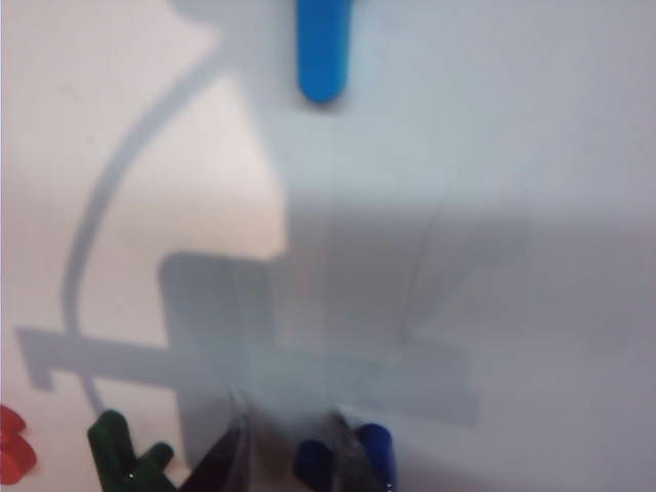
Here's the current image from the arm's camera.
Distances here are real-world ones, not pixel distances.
Work out how far point column 460, row 296 is from point column 483, row 385.
Answer: 2.0 centimetres
How far do you reckon point column 533, row 169 is from point column 153, row 234?
Answer: 6.9 centimetres
What's the depth to point column 460, row 296?
Answer: 8.4 centimetres
Are the camera and point column 563, row 173 separated by more than 20 centimetres?
Answer: No
Could you work out the distance between point column 46, row 239 and point column 563, row 173?
Answer: 9.7 centimetres
I want to know how far point column 153, row 234 is from the camera.
Answer: 9.0 centimetres
Taking 6 centimetres as the threshold, is point column 46, row 239 beyond it from the camera?
Answer: Yes
Point column 533, row 169 is how far from the camera?
Answer: 7.4 centimetres
